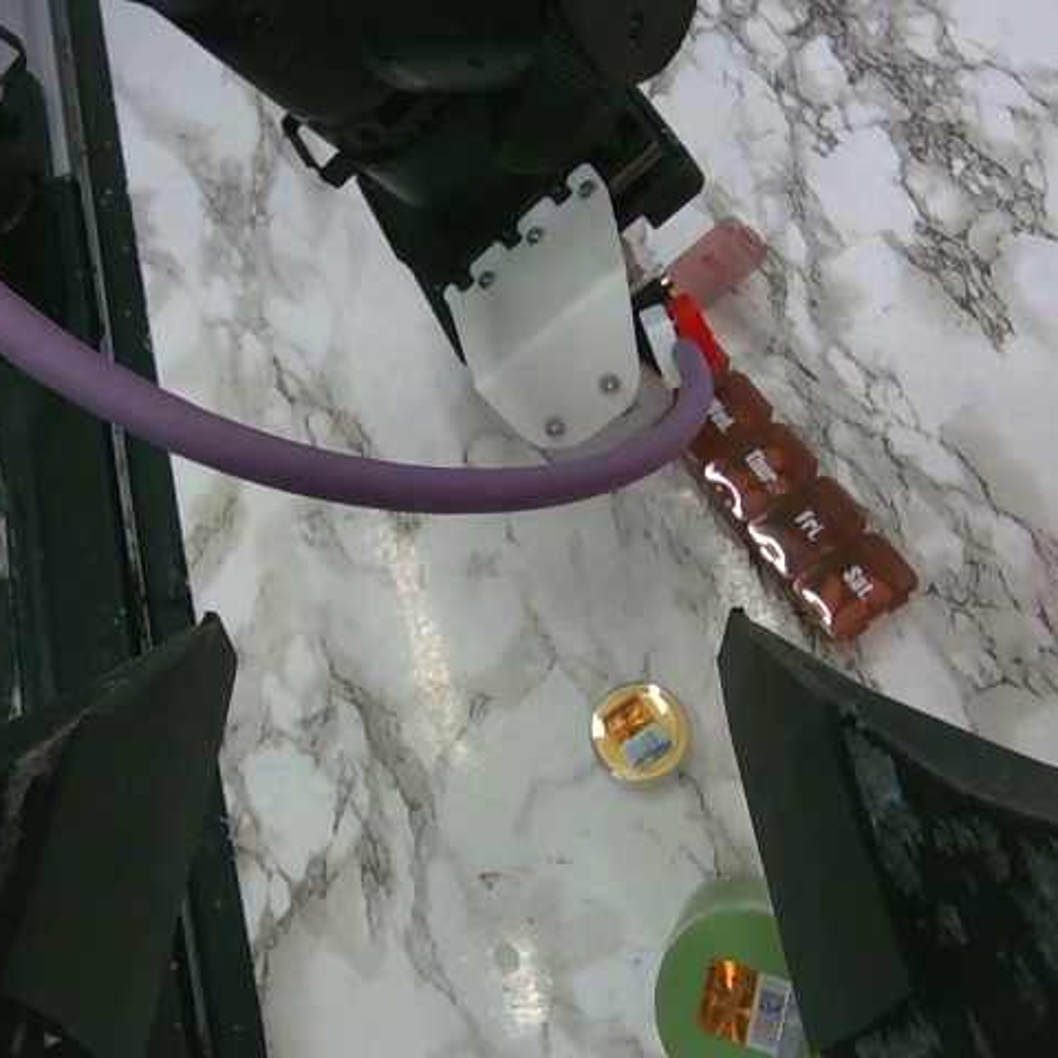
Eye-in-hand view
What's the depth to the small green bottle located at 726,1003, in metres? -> Its depth is about 0.221 m.
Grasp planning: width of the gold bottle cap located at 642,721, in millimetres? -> roughly 37 mm
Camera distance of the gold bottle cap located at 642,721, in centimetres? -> 33.4 cm, roughly.
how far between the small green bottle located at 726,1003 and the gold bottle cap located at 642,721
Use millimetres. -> About 123 mm, straight-line.
